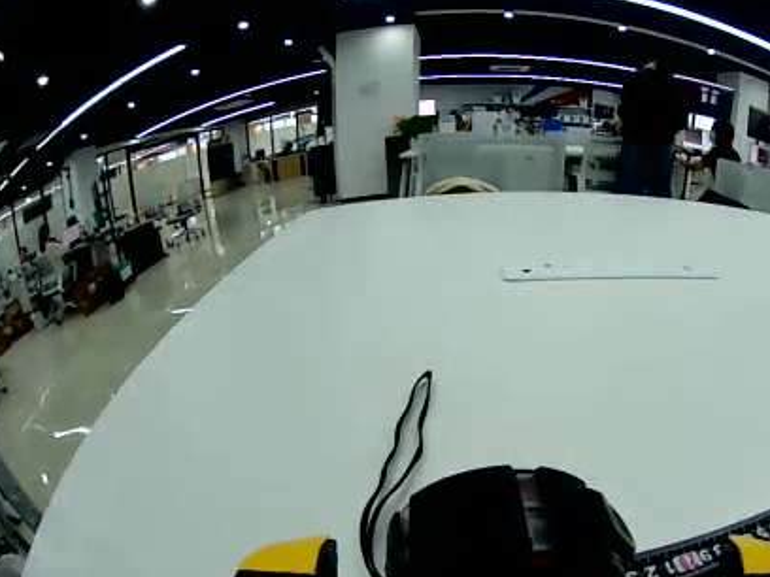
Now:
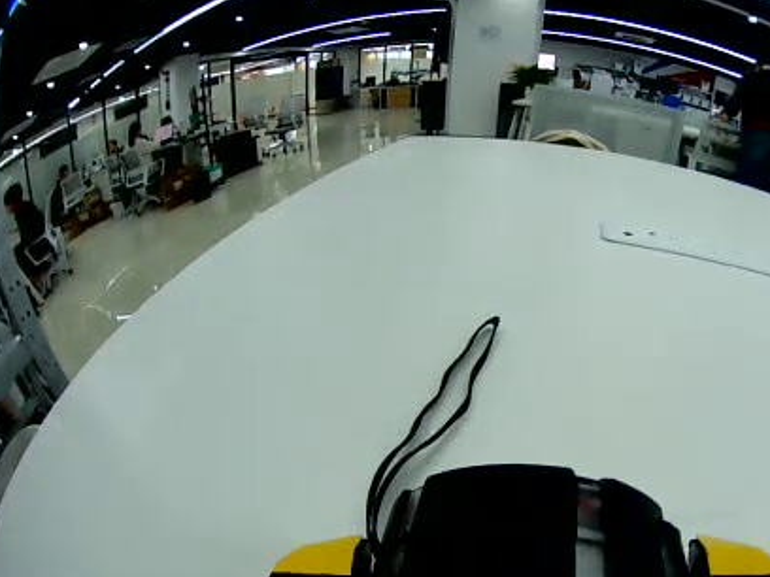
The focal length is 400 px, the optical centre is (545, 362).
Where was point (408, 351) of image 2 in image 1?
[359, 415]
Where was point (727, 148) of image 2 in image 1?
[611, 159]
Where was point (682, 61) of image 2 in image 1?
[558, 82]
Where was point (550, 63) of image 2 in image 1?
[430, 108]
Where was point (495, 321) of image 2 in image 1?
[428, 374]
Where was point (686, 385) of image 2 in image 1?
[603, 392]
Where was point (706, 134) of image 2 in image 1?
[590, 150]
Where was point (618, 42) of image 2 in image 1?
[493, 75]
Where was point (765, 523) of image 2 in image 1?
[699, 487]
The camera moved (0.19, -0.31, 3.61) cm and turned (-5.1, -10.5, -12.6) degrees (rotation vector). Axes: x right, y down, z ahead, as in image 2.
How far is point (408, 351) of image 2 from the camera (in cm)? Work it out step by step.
Match in image 1: (359, 415)
Lens distortion: too large to triangulate
Depth by eye ≈ 23.1 cm
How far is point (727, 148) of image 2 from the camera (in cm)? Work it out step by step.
Match in image 1: (611, 159)
Lens distortion: too large to triangulate
Depth by eye ≈ 246.0 cm
